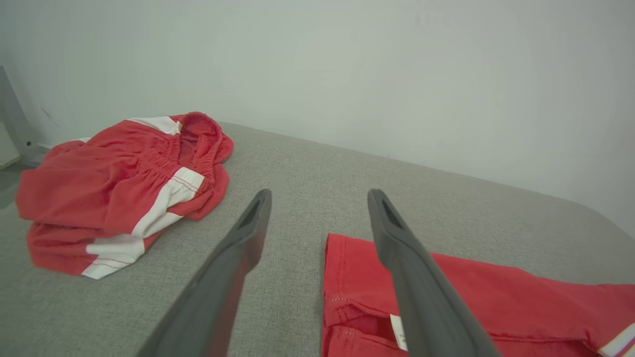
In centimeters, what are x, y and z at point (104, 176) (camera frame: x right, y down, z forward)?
(-20.1, 0.4, 22.1)

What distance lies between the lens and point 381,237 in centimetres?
8.1

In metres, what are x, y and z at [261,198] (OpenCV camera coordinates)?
(-0.022, 0.011, 0.098)

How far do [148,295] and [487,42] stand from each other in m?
0.705

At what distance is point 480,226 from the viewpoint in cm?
33.3

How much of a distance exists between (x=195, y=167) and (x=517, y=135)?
0.759 metres

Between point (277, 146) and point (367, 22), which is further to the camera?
point (367, 22)

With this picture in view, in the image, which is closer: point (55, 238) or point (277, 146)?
point (55, 238)

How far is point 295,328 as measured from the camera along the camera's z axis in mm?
184

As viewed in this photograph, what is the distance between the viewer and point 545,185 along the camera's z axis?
2.305 feet

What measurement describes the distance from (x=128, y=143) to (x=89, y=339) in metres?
0.229

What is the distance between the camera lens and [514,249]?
12.14 inches

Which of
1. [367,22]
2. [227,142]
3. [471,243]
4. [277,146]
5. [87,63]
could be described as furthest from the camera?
[87,63]

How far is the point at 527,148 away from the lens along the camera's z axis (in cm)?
63.9

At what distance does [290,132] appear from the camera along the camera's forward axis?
634mm

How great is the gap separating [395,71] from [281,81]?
26.4 centimetres

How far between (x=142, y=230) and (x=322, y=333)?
16.5cm

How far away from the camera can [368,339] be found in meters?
0.176

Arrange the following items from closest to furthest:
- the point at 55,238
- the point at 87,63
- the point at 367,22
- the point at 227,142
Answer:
the point at 55,238 < the point at 227,142 < the point at 367,22 < the point at 87,63

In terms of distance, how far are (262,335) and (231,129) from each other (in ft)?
1.120

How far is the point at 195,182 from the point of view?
0.235 m

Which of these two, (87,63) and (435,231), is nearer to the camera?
(435,231)

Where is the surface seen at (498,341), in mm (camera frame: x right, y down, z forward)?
(162, 150, 203)
